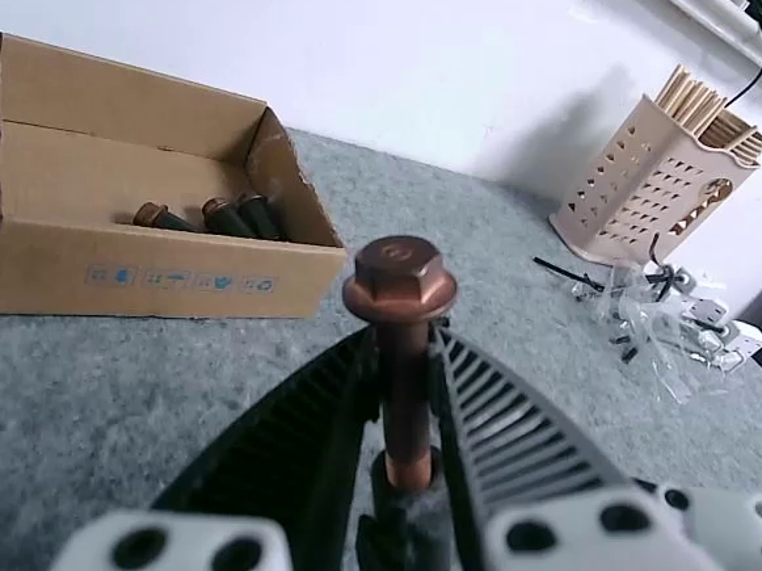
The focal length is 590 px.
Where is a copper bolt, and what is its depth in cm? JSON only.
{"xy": [401, 285], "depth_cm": 11.2}
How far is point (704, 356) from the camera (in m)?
0.564
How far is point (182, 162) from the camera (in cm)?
38.4
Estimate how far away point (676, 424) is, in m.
0.460
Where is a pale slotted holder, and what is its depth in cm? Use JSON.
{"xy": [657, 171], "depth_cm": 55.4}
